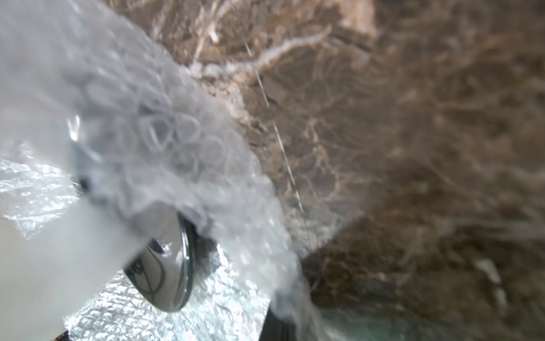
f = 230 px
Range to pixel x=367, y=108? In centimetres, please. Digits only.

5.9

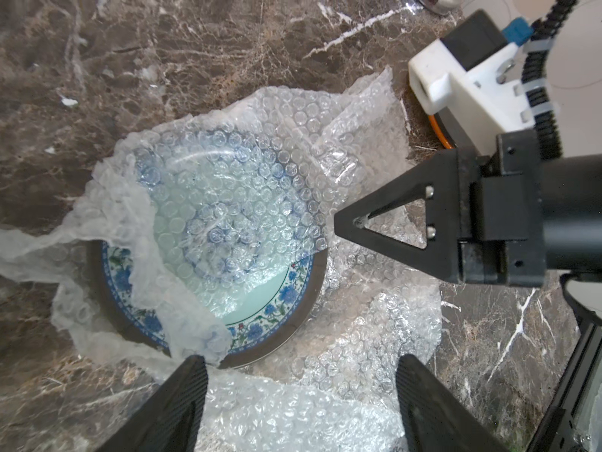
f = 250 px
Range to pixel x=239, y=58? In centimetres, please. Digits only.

21.2

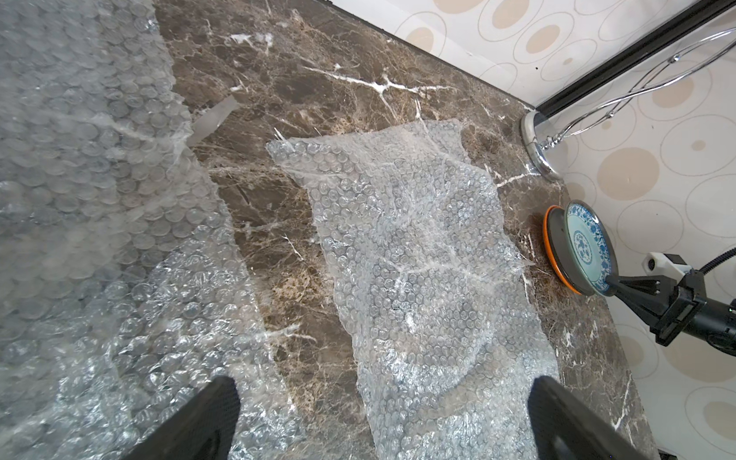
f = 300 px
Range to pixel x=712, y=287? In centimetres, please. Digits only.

50.7

